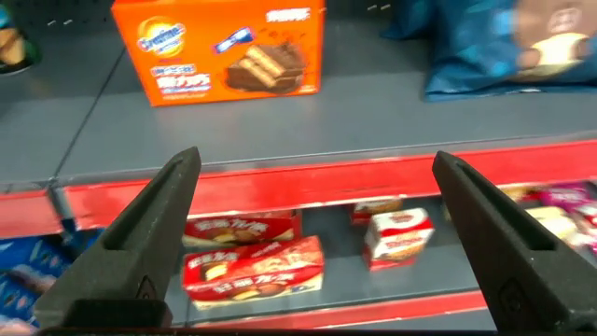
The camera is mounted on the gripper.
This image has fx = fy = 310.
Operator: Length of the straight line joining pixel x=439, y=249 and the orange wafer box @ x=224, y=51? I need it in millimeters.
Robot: It comes to 615 millimetres.
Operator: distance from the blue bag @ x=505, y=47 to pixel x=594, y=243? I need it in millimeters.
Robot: It's about 597 millimetres.
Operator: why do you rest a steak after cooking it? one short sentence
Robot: Resting lets the juices settle back into the meat so fewer run out when you cut it.
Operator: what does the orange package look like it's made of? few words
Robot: Thin printed cardboard
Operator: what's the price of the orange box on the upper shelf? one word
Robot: Unknown
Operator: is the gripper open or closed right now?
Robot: The gripper is open.
